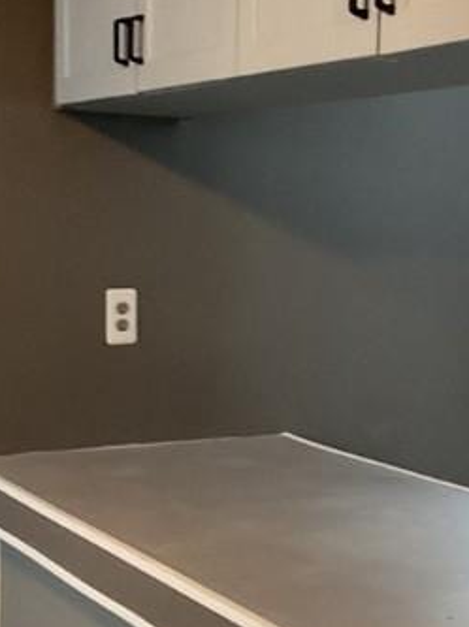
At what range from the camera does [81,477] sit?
2439 mm

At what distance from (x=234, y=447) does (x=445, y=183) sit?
93 cm

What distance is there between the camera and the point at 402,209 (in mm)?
3104

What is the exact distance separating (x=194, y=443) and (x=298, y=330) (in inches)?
15.1

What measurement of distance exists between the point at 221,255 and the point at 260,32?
898 mm

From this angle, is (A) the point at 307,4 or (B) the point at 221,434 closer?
(A) the point at 307,4

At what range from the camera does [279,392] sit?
2941mm

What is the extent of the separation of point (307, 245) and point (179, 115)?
0.46 m

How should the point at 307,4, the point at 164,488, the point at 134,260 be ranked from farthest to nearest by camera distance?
the point at 134,260, the point at 164,488, the point at 307,4

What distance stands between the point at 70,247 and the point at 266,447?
61 centimetres

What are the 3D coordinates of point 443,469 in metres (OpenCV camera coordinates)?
(0.55, 0.41, 3.21)

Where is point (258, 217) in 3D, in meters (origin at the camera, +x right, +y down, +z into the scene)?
(0.06, -0.22, 2.90)

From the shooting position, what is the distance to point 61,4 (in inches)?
104

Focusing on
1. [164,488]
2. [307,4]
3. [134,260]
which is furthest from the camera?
[134,260]

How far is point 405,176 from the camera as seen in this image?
3107 mm

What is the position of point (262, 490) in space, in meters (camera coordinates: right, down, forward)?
(0.05, 0.33, 2.32)

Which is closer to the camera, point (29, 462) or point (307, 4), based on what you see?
point (307, 4)

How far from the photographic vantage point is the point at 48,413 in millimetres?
2700

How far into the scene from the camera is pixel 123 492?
2.30 metres

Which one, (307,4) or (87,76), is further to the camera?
(87,76)

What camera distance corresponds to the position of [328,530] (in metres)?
2.02

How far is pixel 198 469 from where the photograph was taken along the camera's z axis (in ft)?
8.25

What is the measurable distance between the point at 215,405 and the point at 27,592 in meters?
0.61
